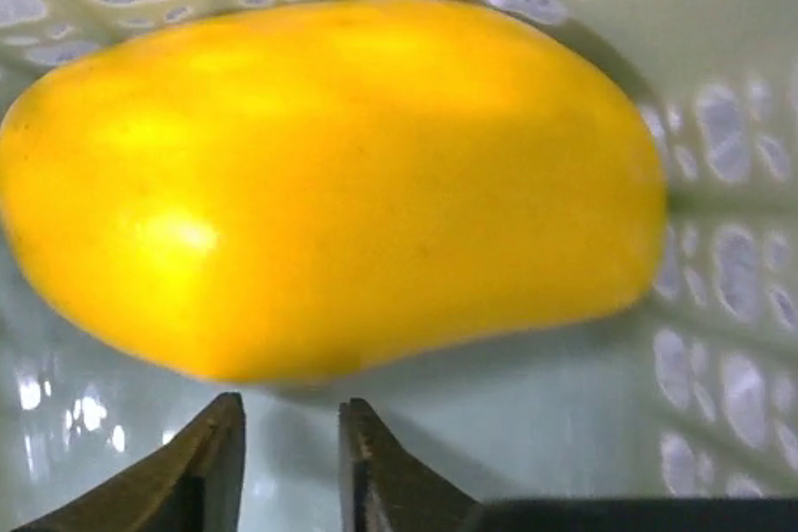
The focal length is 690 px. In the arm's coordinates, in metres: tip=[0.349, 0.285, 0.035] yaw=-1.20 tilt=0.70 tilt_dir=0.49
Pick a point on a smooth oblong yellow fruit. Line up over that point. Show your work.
Smooth oblong yellow fruit: pixel (317, 191)
Where the gripper would land: (311, 385)
Gap right in the image ≈ 0.007 m
Gap up in the image ≈ 0.046 m
Image right, in the arm's axes = (cos(yaw), sin(yaw)) = (cos(-1.20), sin(-1.20)) = (0.362, -0.932)
Image up, in the arm's axes = (-sin(yaw), cos(yaw)) = (0.932, 0.362)
Move = gap right × image right + gap up × image up = 0.007 × (0.362, -0.932) + 0.046 × (0.932, 0.362) = (0.045, 0.010) m
New position = tip + move = (0.349, 0.285) + (0.045, 0.010) = (0.394, 0.295) m
Distance to move = √(0.045² + 0.010²) = 0.046 m
Lined up to begin with (within 0.02 m)? 0.046 ≥ 0.02, so no
